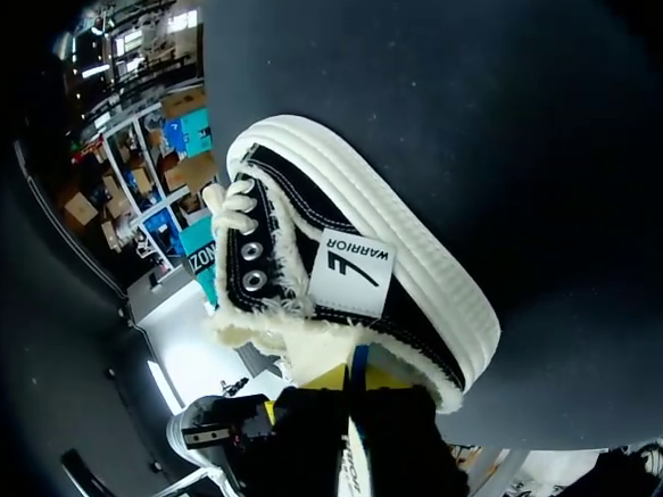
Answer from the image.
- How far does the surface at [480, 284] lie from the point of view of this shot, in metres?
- That's 0.106 m.
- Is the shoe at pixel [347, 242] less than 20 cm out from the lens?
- Yes
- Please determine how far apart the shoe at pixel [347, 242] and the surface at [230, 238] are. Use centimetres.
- Straight line: 6.1 cm.
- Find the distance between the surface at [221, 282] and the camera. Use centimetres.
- Looks like 9.7 cm.
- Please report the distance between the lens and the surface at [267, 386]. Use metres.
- It's 2.687 m away.
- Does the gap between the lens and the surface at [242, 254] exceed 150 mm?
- No
